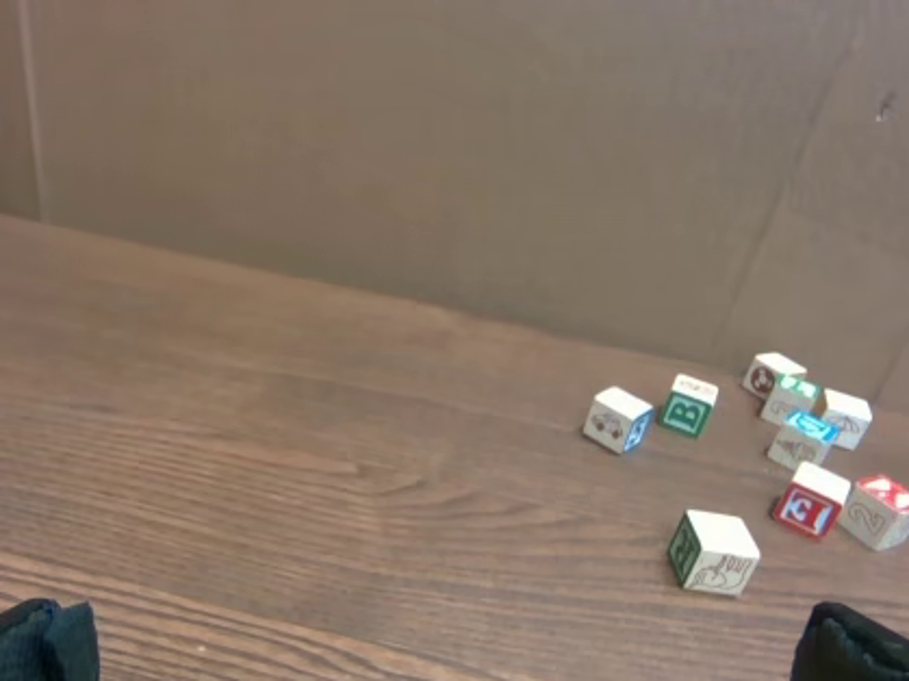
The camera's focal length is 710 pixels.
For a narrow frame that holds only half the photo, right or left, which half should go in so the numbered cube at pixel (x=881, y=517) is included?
right
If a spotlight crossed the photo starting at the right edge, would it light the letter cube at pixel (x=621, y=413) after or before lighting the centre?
before
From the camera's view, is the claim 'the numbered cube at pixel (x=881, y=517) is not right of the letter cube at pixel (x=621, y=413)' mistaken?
yes
